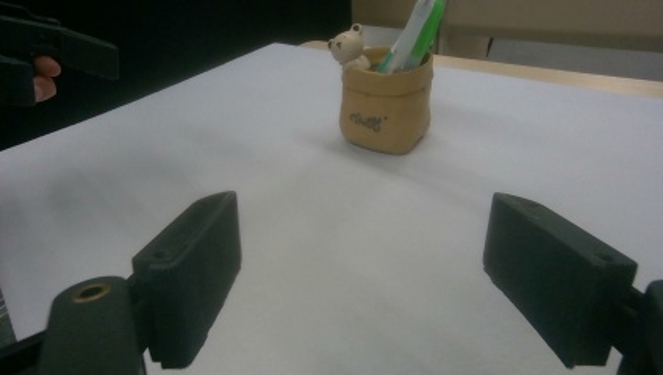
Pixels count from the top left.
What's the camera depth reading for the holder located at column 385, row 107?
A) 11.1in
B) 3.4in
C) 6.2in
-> A
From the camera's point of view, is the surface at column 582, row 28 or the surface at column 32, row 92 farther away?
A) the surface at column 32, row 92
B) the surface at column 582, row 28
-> B
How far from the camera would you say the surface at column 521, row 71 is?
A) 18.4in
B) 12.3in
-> A
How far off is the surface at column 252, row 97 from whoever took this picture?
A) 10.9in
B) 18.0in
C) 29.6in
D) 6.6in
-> B
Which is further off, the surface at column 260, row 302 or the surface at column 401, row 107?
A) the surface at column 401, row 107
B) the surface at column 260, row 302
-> A
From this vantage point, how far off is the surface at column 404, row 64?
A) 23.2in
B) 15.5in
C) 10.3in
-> C
